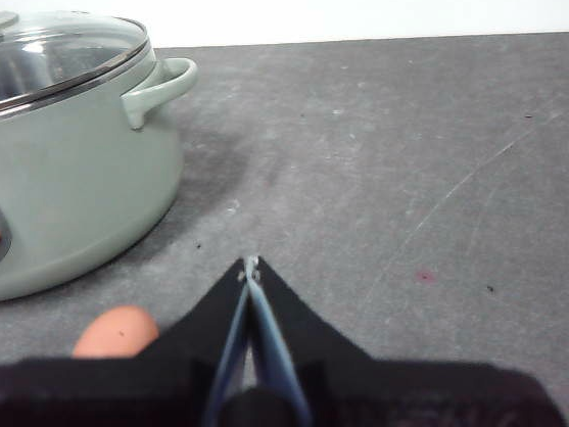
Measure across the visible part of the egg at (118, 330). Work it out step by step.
Actual span ≈ 3.9 cm
Opposite edges: (83, 332), (157, 329)
Apparent span = √((157 - 83)² + (332 - 329)²) = 74 px
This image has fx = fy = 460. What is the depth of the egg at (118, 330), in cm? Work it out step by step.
Distance from the camera = focal length × actual span / apparent span = 460 × 3.9 / 74 = 24.2 cm
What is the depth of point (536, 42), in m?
0.641
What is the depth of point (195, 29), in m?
0.836
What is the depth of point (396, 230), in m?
0.336
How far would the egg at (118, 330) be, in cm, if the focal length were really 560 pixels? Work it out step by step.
Distance from the camera = focal length × actual span / apparent span = 560 × 3.9 / 74 = 29.5 cm
